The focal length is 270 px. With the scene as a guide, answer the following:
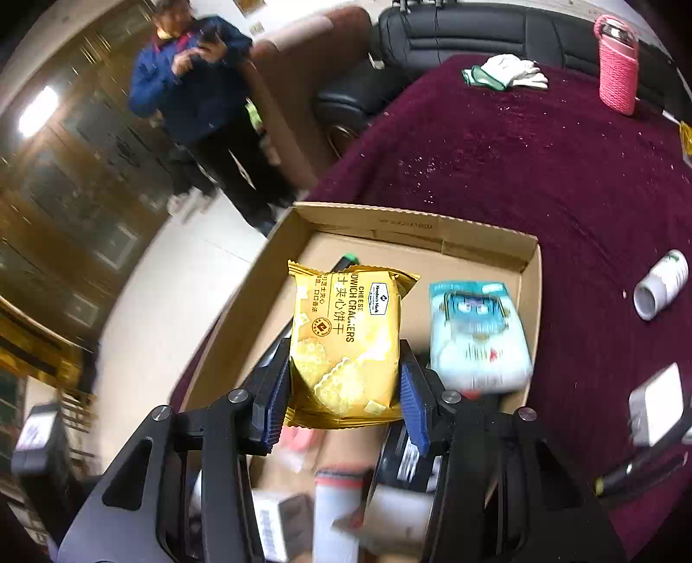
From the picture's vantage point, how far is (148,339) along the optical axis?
1619mm

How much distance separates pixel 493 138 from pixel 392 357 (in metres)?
0.30

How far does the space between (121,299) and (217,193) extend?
1594mm

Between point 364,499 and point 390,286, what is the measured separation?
11.5 centimetres

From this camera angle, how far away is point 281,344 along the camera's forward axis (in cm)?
11.0

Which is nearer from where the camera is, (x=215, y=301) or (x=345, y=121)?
(x=345, y=121)

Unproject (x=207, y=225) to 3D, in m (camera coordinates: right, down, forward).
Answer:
(-1.131, -0.485, 1.942)

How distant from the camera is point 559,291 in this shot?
0.16 metres

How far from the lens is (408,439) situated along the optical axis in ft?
0.34

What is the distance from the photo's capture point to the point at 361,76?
1062 millimetres

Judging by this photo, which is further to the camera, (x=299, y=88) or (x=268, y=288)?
(x=299, y=88)

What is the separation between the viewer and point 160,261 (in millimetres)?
2048

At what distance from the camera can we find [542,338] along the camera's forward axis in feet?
0.48

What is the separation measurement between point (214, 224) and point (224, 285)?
677mm

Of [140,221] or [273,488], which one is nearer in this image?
[273,488]

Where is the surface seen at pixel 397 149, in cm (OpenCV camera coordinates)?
(6.1, -16.2, 28.7)

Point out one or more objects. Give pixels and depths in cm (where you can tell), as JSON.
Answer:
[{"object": "tipped white bottle", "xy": [661, 283]}, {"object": "yellow cracker packet", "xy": [346, 337], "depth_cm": 10.3}, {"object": "white box", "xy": [658, 406]}, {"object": "person", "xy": [195, 86], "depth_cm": 73.0}, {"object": "light blue packet", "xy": [475, 337], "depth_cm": 12.5}, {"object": "pink-sleeved bottle", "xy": [618, 65]}]

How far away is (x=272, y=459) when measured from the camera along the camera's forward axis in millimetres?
162
